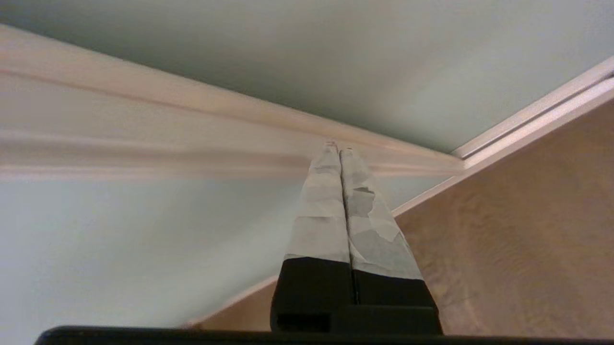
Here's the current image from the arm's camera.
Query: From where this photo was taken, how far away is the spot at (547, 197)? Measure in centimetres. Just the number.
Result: 61.0
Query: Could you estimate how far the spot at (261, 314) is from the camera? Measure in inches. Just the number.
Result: 37.4
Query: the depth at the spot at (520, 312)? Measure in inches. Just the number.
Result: 24.7
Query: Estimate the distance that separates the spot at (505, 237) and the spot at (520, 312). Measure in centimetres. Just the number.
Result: 15.5
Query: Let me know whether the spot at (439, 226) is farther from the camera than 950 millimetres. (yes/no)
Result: no
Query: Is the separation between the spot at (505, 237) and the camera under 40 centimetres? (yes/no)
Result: no
